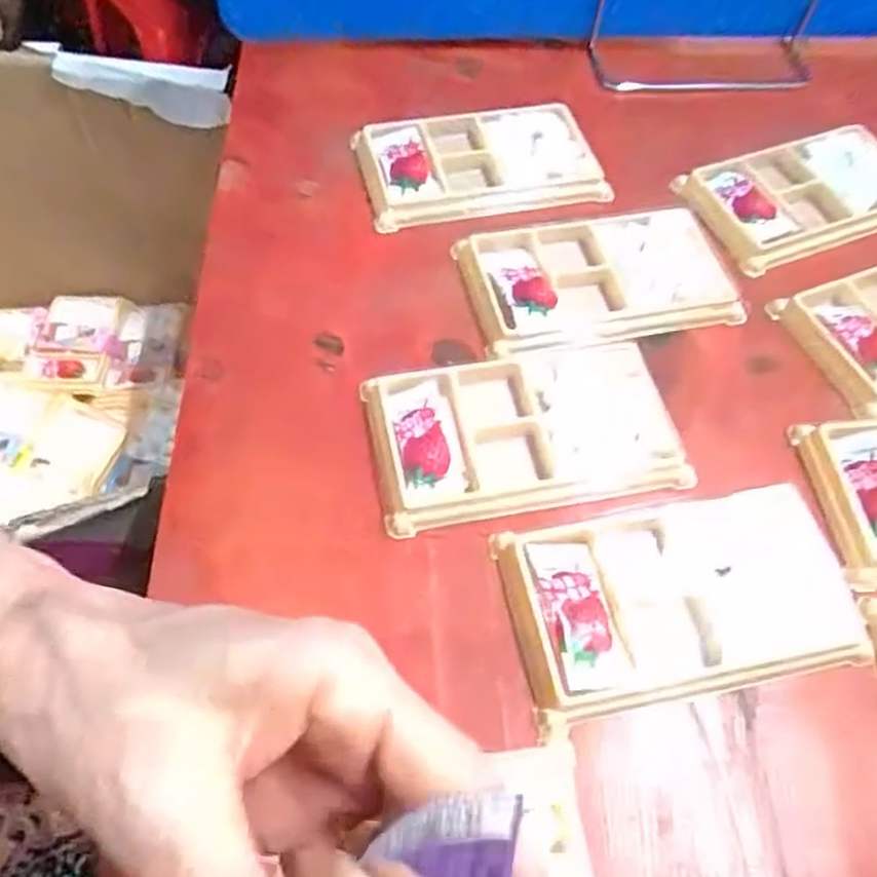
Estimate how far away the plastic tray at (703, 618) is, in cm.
29.4
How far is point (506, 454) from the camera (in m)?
0.321
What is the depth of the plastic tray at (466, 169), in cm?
42.3
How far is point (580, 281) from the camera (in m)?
0.374
